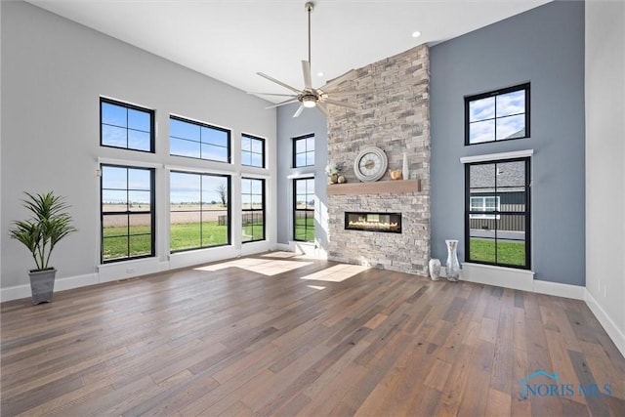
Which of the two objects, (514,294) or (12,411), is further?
(514,294)

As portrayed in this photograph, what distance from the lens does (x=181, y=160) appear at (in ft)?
17.7

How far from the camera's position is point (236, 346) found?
243cm

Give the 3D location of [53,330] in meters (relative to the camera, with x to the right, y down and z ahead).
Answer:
(-2.69, 1.27, 2.74)

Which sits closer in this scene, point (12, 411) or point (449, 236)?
point (12, 411)

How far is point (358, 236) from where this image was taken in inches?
223

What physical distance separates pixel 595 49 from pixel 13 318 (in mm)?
7407

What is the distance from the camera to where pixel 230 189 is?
6.36 meters

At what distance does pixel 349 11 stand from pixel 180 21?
101 inches

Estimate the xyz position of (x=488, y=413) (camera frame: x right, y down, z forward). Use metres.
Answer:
(1.09, 1.27, 1.64)

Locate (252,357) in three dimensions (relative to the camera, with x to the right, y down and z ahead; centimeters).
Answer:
(-51, 127, 225)

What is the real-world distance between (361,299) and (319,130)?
14.2 ft

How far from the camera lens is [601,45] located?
290 centimetres

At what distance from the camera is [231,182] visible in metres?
6.34

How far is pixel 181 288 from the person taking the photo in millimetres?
4062

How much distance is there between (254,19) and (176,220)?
392cm

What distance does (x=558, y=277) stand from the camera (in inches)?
147

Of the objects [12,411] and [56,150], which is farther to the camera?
[56,150]

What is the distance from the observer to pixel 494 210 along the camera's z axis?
13.9 ft

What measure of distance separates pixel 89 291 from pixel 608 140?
6.75 meters

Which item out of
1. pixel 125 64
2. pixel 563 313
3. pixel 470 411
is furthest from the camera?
pixel 125 64

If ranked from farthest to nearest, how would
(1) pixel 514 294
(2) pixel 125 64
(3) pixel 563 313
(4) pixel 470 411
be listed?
(2) pixel 125 64
(1) pixel 514 294
(3) pixel 563 313
(4) pixel 470 411

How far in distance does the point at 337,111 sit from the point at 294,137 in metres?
1.55
